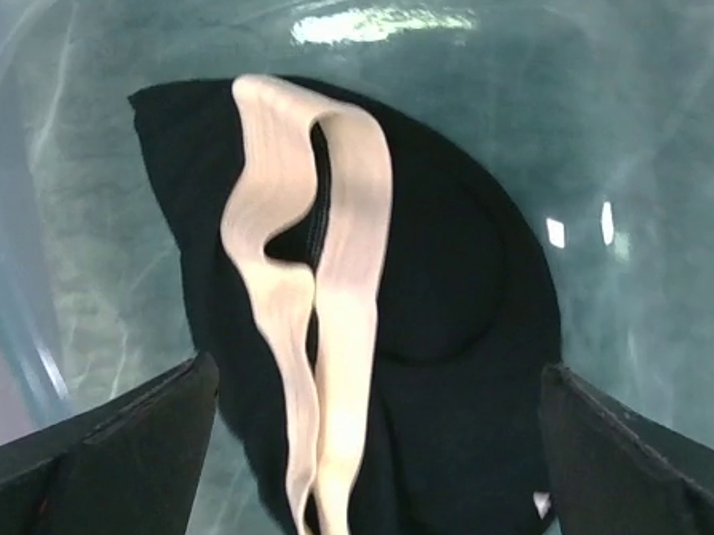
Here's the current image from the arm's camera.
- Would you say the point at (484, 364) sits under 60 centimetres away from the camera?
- Yes
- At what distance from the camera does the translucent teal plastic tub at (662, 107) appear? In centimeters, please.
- 23.7 centimetres
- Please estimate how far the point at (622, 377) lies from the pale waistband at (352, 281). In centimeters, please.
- 13.4 centimetres
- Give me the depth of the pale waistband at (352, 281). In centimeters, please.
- 23.7 centimetres
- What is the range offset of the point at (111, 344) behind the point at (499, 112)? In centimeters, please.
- 4.6 centimetres
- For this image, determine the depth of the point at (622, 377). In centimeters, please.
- 27.3 centimetres
